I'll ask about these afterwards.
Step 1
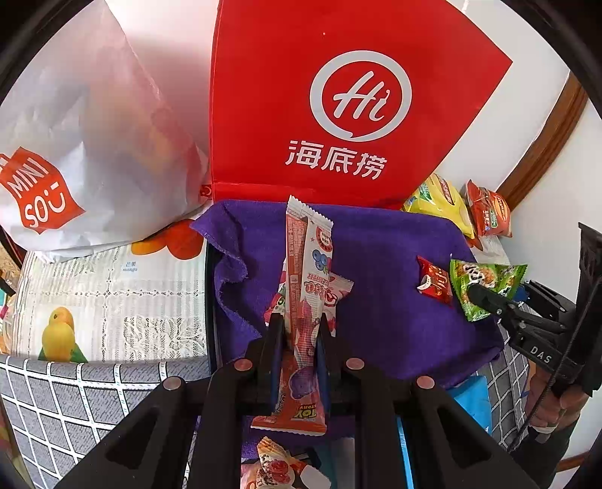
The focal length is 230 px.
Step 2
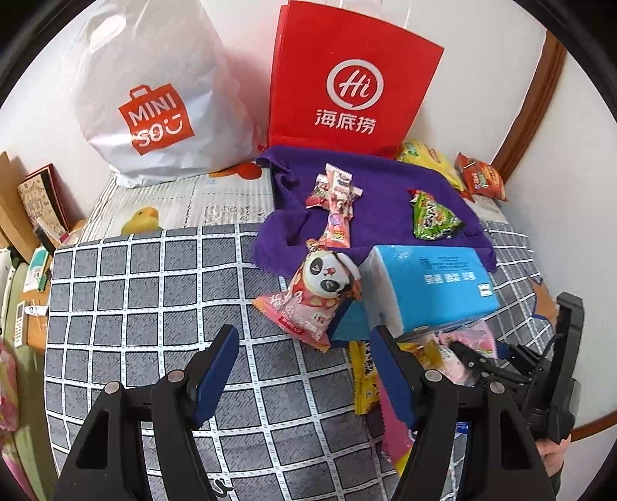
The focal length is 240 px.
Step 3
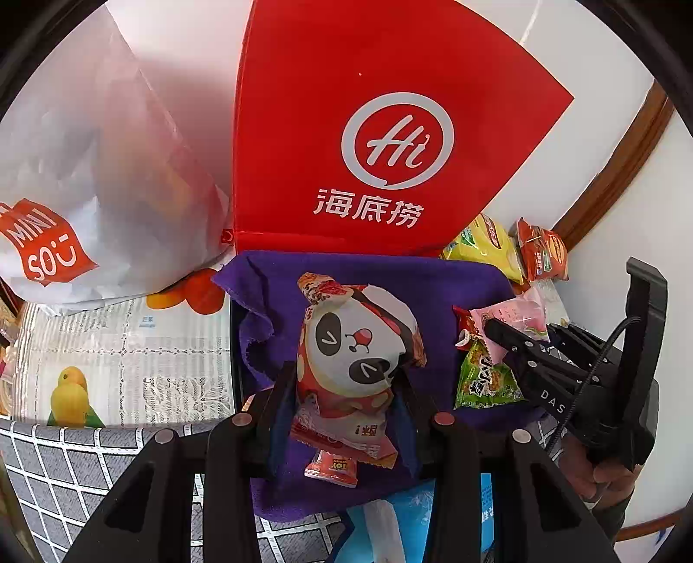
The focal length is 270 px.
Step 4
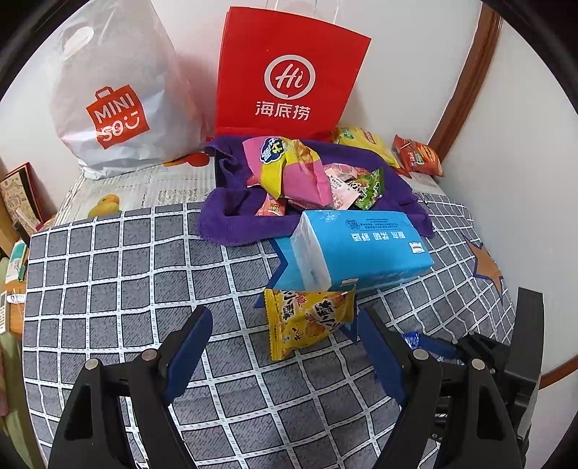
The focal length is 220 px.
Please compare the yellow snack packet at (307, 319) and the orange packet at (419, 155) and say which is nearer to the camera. yellow snack packet
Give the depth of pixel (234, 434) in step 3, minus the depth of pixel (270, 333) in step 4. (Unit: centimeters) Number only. -12.4
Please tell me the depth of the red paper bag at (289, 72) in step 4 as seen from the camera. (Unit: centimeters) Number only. 27.0
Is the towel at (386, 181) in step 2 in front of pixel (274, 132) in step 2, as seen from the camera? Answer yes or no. No.
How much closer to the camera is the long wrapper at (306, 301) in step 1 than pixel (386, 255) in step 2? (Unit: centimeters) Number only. 10.5
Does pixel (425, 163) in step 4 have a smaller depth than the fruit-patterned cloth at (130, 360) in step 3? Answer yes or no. No.
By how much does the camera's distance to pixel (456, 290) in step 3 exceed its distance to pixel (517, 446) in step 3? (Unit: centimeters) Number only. 25.4
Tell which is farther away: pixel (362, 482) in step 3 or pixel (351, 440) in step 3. pixel (362, 482) in step 3
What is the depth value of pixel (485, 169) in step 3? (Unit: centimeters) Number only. 18.0
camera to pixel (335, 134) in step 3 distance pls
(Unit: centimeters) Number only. 14.9
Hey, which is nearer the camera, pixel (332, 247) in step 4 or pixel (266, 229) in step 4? pixel (332, 247) in step 4
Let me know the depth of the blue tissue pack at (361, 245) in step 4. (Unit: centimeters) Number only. 21.1
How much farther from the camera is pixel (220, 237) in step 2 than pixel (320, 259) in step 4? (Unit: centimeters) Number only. 4.5
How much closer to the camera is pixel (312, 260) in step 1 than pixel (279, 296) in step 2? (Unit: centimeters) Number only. 10.7
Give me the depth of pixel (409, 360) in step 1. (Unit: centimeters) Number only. 19.9
